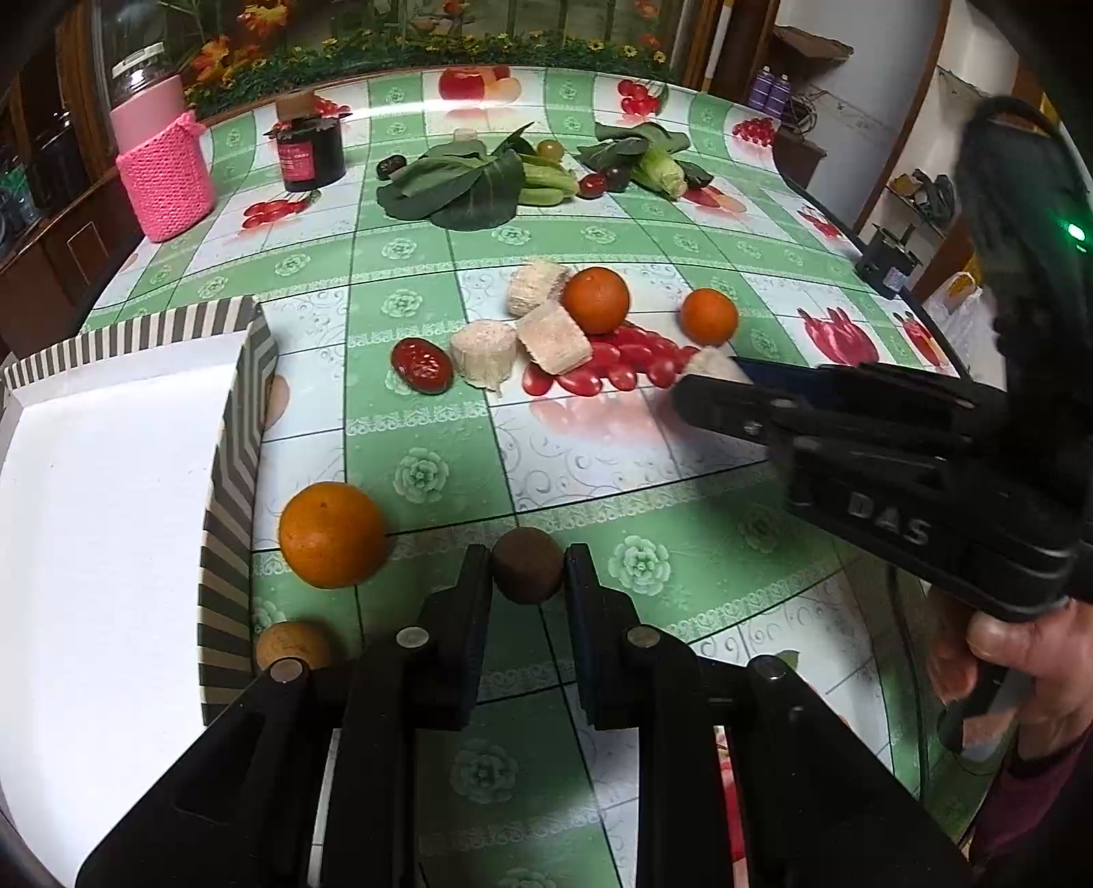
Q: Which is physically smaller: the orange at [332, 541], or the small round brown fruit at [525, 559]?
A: The small round brown fruit
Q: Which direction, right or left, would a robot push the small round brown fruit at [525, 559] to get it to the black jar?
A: Left
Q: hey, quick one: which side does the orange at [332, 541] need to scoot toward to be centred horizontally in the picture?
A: Right
